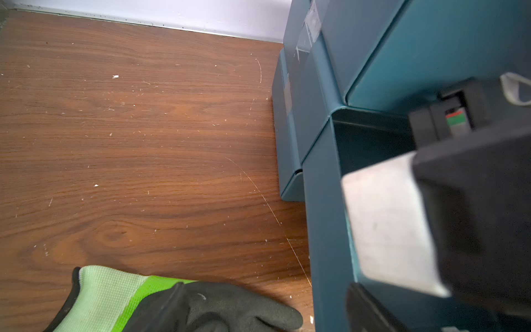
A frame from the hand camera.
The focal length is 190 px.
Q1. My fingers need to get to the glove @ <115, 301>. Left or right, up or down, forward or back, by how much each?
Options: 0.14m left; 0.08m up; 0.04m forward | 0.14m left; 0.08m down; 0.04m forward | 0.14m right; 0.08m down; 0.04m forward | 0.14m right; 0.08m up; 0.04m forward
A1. 0.14m left; 0.08m down; 0.04m forward

